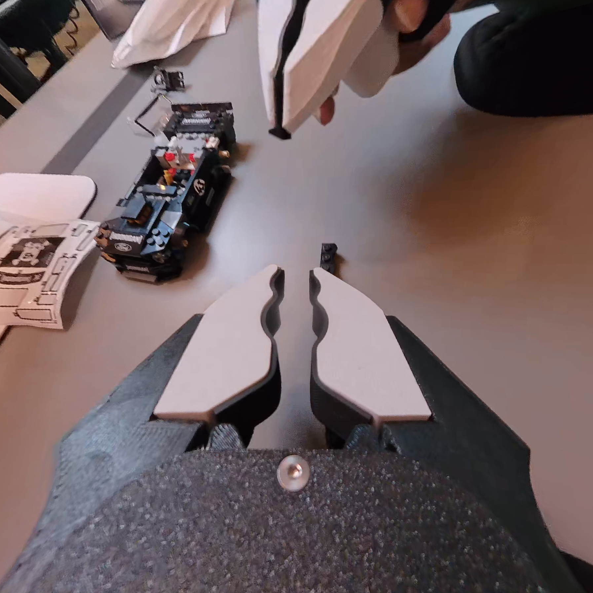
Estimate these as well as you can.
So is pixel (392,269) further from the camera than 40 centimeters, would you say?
nope

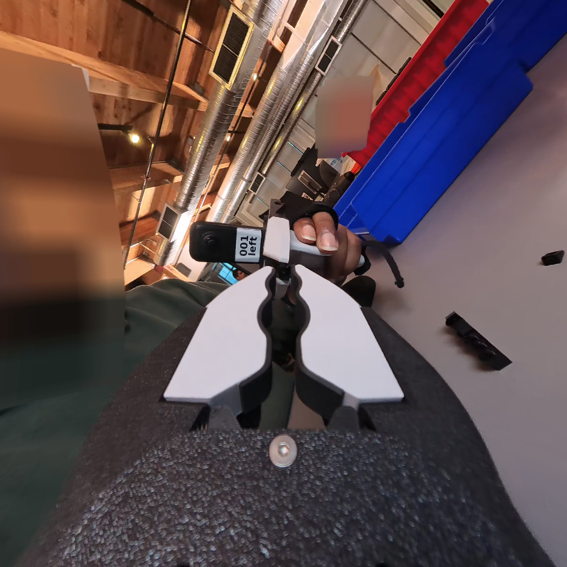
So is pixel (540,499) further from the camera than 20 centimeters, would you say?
nope

